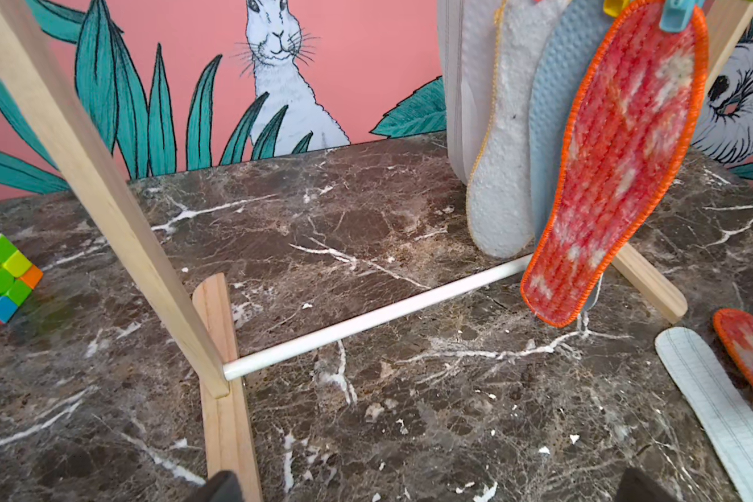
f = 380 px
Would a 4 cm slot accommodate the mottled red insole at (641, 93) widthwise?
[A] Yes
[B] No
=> [B] No
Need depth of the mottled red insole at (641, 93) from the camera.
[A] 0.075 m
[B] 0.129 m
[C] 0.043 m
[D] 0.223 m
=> [D] 0.223 m
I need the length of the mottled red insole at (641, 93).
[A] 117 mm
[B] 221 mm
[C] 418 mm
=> [B] 221 mm
